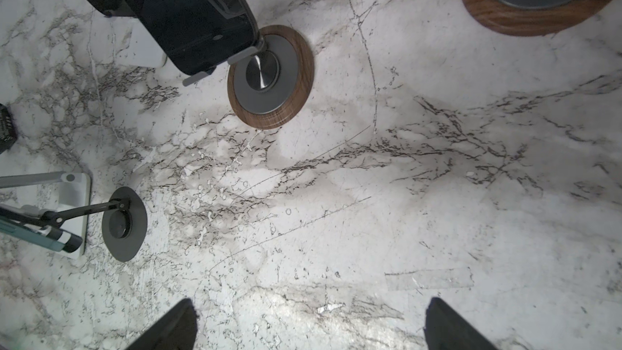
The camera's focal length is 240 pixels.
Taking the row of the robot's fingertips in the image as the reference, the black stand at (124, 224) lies above it.
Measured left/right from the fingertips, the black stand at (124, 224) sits 221 millimeters left.
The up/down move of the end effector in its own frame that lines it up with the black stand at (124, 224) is 95 millimeters down.
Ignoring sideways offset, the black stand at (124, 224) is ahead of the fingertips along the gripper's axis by 179 millimeters.
